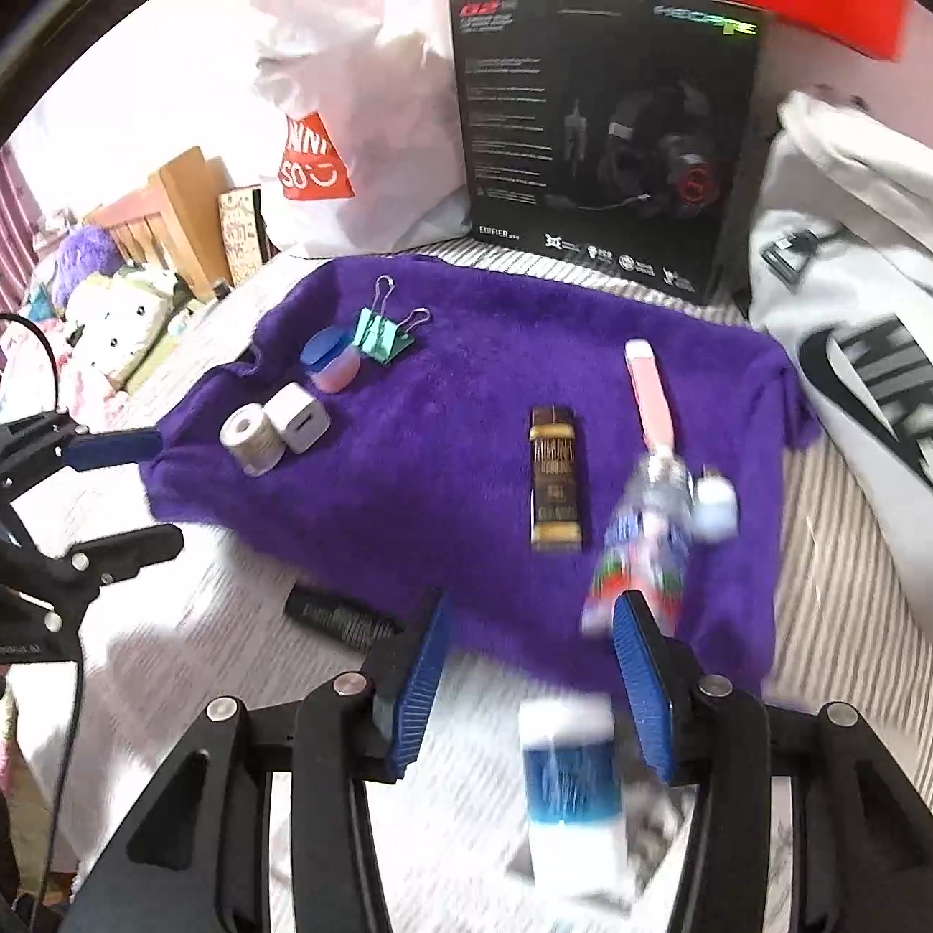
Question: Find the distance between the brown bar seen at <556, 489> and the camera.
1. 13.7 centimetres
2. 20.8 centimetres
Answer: 2.

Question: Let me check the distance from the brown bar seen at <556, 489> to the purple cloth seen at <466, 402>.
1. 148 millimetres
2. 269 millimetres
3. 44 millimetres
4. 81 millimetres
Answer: 4.

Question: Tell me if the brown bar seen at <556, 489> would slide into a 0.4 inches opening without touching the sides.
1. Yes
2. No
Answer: 2.

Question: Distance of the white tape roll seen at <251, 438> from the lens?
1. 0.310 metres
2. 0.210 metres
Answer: 2.

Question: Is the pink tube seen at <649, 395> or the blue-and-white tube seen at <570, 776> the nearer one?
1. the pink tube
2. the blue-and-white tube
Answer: 2.

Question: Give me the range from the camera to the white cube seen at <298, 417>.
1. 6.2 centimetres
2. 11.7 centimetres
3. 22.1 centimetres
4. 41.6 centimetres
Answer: 3.

